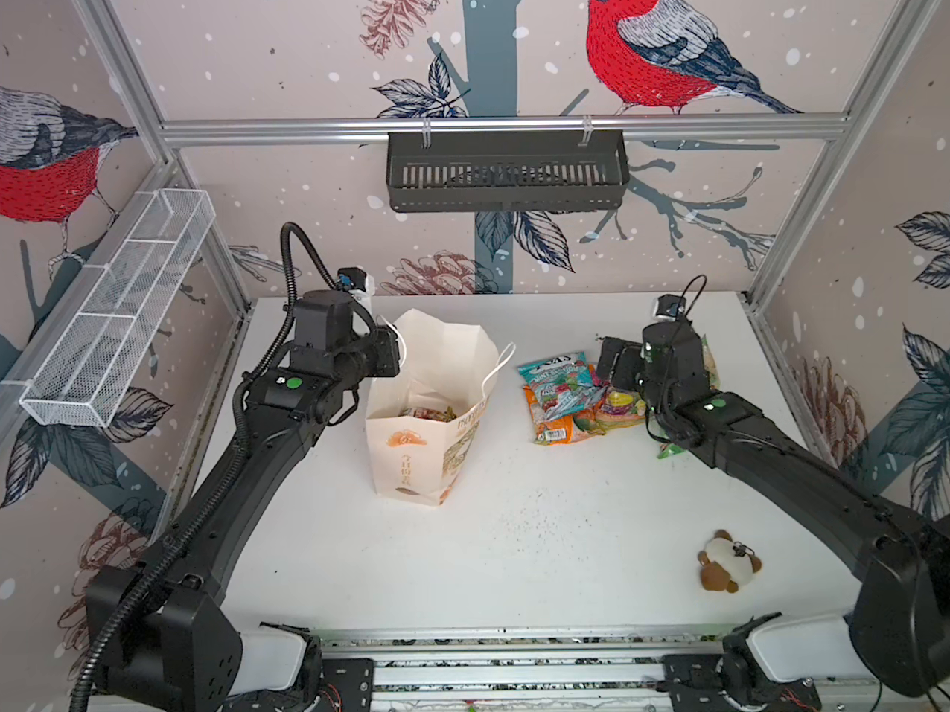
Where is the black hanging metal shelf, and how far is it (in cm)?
(435, 170), 95.8 cm
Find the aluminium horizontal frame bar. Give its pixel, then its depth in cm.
(560, 123), 94.4 cm
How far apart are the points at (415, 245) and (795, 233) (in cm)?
78.7
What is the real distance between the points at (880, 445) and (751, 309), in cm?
44.4
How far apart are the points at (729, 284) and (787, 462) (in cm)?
81.1
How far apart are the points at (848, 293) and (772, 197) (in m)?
0.247
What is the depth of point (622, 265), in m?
1.213
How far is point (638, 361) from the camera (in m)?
0.765
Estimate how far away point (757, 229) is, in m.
1.133
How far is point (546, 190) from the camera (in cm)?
106.4
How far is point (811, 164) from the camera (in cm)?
101.7
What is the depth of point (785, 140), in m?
0.969
